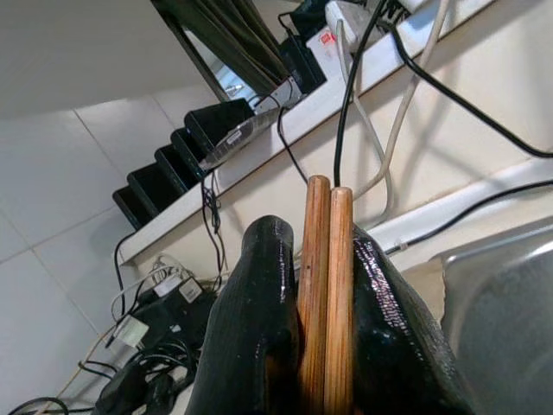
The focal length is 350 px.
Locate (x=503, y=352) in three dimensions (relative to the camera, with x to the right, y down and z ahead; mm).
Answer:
(201, 131, 307)

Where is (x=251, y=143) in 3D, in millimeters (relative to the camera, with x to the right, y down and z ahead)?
(-37, -89, 507)

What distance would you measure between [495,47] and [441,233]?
214 mm

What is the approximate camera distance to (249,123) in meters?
0.45

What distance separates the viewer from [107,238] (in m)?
0.84

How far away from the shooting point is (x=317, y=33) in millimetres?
468

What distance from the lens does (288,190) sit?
538mm

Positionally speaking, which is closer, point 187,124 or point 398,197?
point 398,197

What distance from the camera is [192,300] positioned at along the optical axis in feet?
2.12

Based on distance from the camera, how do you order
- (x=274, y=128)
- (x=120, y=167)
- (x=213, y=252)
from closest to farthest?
1. (x=274, y=128)
2. (x=213, y=252)
3. (x=120, y=167)

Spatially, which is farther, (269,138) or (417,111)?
(269,138)

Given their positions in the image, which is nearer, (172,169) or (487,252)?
(487,252)

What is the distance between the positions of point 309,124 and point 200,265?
398 mm

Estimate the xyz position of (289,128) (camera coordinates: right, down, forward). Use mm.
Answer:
(17, -102, 467)

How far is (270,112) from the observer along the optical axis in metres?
0.48

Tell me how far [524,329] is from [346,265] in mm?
341

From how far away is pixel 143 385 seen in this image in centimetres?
50.5

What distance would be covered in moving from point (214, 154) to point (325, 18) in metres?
0.23

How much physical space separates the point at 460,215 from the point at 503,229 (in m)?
0.06

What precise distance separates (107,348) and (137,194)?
319 millimetres

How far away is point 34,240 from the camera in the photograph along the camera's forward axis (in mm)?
732

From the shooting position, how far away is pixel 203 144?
62.1 centimetres

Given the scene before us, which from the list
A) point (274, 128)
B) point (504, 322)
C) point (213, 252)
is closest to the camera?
point (504, 322)
